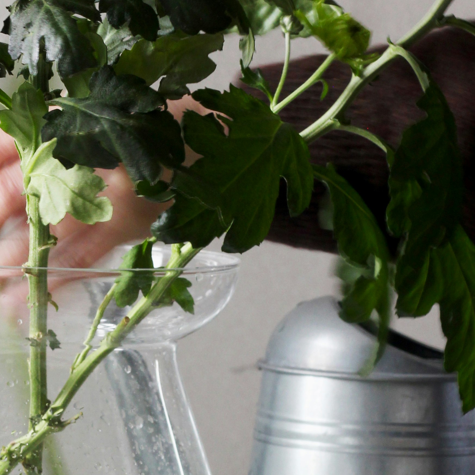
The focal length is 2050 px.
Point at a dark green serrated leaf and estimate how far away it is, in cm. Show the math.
Pixel: (440, 246)
Endpoints: (429, 85), (471, 407)
Size in the image = √((471 - 429)² + (407 - 85)²) = 325 px
Actual size ≈ 13.7 cm
Depth = focal length × actual size / size in the image = 2050 × 13.7 / 325 = 86.4 cm
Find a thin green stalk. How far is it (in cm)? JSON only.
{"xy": [36, 462], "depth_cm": 86.8}
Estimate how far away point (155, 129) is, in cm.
80.5
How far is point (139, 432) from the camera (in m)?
0.91
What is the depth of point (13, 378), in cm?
88.0
